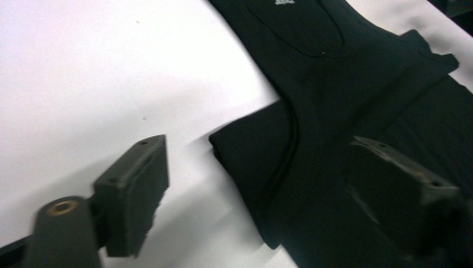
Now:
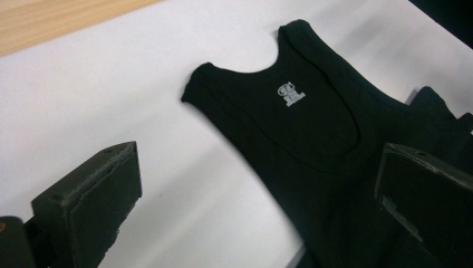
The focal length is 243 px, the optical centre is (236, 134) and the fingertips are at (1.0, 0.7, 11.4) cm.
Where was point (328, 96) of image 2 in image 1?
[317, 10]
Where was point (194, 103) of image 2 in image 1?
out of view
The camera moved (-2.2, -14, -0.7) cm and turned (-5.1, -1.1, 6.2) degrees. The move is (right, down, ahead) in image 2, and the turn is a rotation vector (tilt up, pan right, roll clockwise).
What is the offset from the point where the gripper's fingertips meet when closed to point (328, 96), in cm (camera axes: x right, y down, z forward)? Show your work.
Same point in image 1: (317, 10)
Lens distortion: small
With the camera's turn undone = (317, 10) rotated by (5.1, 1.1, -6.2) degrees = (311, -29)
Disparity in y = -29 − 96 = -125 px
Pixels from centre = -29 − 134 = -163 px
Depth = (focal length × move down − pixels from centre × move ahead) ÷ disparity = (243 × (-14) − (-163) × (-0.7)) ÷ (-125) = (-3402 − 114.1) ÷ (-125) = -3516.1 ÷ (-125) = 28.1 cm
Right of the camera = (x − centre x) × depth ÷ focal length = (328 − 236) × 28.1 ÷ 243 = 10.6 cm
Down from the camera = (y − centre y) × depth ÷ focal length = (96 − 134) × 28.1 ÷ 243 = -4.4 cm
Offset = (right, down, depth) − fingertips = (10.6, -4.4, 28.1) − (1.0, 0.7, 11.4) = (9.6, -5.1, 16.7) cm
Between the fingers? no
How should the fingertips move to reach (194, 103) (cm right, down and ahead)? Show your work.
Same point in image 1: out of view, so can't triangulate
Estimated depth ≈ 22.6 cm
Right of the camera = (x − centre x) × depth ÷ focal length = (194 − 236) × 22.6 ÷ 243 = -3.9 cm
Down from the camera = (y − centre y) × depth ÷ focal length = (103 − 134) × 22.6 ÷ 243 = -2.9 cm
Offset = (right, down, depth) − fingertips = (-3.9, -2.9, 22.6) − (1.0, 0.7, 11.4) = (-4.9, -3.6, 11.2) cm
Between the fingers? no
